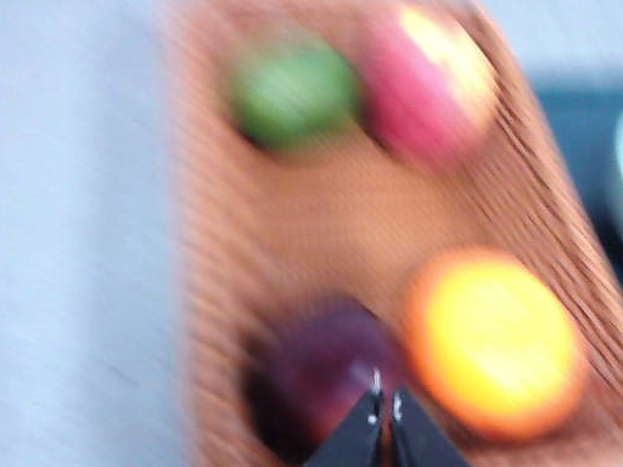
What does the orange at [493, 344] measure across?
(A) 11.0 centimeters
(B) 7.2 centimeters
B
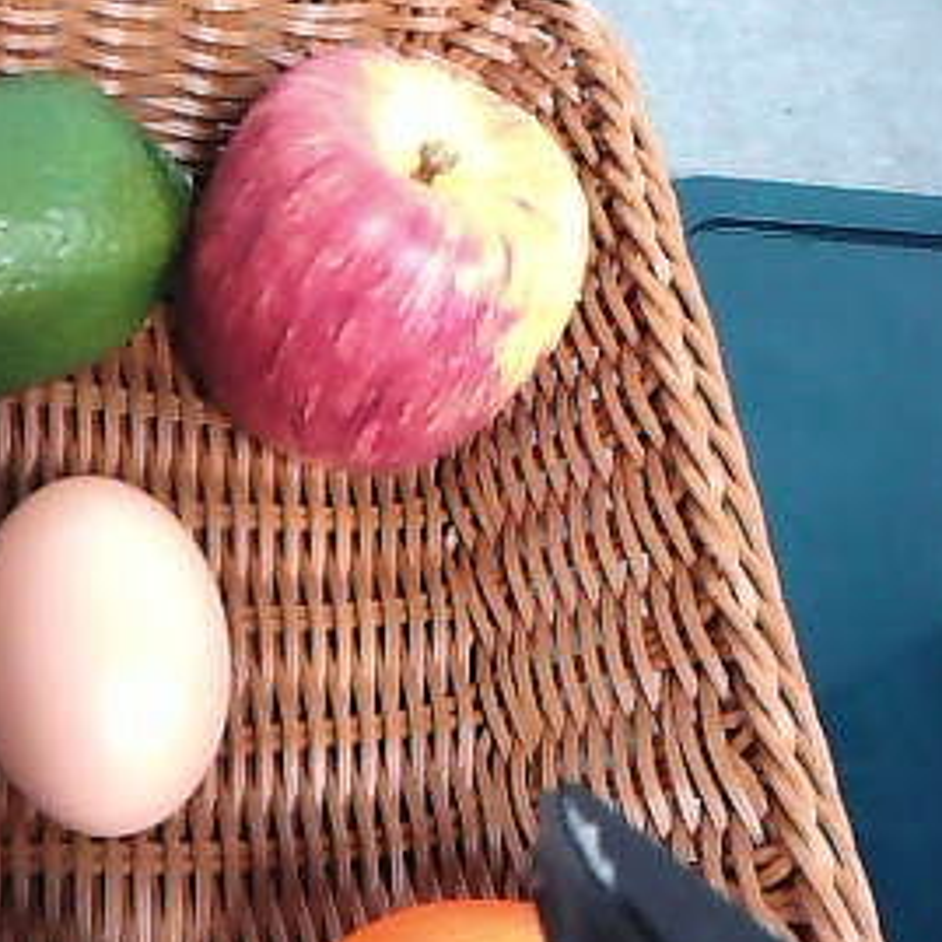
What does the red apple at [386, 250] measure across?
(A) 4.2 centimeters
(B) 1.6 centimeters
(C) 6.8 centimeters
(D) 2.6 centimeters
C
